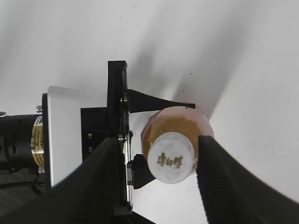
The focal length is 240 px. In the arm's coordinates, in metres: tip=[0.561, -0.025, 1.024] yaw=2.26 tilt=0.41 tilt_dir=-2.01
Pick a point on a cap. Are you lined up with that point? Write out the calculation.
Cap: at (171, 164)
Where the gripper would land: (165, 142)
Gap right in the picture ~ 0.004 m
Gap up in the picture ~ -0.012 m
Picture right, in the arm's axes = (cos(yaw), sin(yaw)) = (cos(2.26), sin(2.26)) = (-0.636, 0.772)
Picture up, in the arm's axes = (-sin(yaw), cos(yaw)) = (-0.772, -0.636)
Move = gap right * picture right + gap up * picture up = 0.004 * (-0.636, 0.772) + (-0.012) * (-0.772, -0.636) = (0.007, 0.011) m
New position = tip + move = (0.561, -0.025) + (0.007, 0.011) = (0.568, -0.014) m
Length of the move = sqrt(0.007**2 + 0.011**2) = 0.013 m
Lined up (within 0.02 m)? 0.013 < 0.02, so yes
